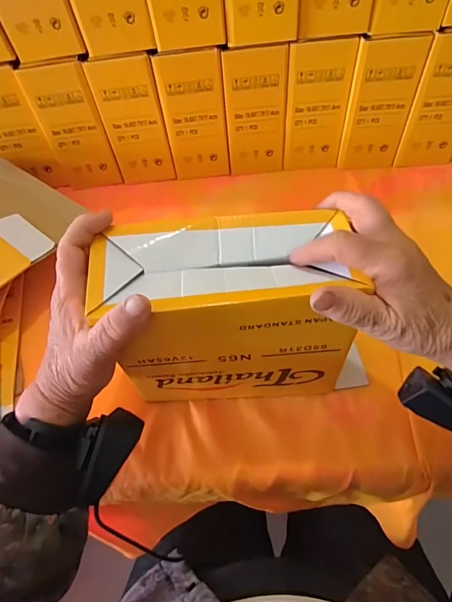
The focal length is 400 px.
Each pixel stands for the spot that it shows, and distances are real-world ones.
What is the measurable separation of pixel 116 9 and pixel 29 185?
0.766 ft

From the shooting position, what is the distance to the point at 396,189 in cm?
56.8

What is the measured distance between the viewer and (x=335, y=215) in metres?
0.30

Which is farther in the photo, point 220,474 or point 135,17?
point 135,17

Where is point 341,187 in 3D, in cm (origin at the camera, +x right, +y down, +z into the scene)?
(16.5, -16.2, 57.6)

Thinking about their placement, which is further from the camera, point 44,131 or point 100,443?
point 44,131

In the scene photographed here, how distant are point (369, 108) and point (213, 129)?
0.21 meters

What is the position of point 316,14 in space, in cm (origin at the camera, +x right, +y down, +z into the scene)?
(10.1, -31.7, 44.8)

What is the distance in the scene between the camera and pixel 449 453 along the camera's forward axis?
0.36 m

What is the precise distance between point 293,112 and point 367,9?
134 millimetres

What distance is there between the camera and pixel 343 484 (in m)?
0.37

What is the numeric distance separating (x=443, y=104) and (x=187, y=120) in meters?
0.33

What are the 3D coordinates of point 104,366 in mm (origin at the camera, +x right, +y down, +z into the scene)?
(-82, 44, 273)

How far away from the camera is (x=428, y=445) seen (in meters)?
0.37

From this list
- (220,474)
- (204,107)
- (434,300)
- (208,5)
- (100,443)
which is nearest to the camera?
(434,300)

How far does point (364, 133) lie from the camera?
0.56m

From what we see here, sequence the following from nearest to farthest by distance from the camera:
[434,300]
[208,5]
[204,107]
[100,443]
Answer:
[434,300] → [100,443] → [208,5] → [204,107]

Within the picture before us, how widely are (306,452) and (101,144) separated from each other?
0.47 m

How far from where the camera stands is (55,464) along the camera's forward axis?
0.951 ft

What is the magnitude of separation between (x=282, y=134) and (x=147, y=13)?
221mm

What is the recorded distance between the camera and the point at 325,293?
247 mm

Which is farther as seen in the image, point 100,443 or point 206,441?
point 206,441

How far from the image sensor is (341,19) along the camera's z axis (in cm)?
45.1
